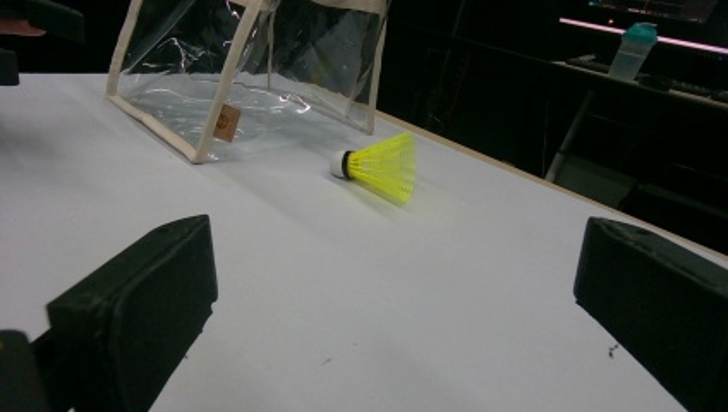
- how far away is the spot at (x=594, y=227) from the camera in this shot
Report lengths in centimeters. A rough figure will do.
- about 8 cm
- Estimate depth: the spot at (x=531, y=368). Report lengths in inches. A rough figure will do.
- about 8 in
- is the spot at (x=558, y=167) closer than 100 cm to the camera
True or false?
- false
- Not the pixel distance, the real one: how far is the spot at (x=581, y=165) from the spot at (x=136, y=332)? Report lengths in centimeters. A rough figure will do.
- about 171 cm
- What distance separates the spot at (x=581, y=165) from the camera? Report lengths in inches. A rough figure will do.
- about 59 in
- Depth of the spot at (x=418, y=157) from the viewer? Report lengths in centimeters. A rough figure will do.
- about 46 cm
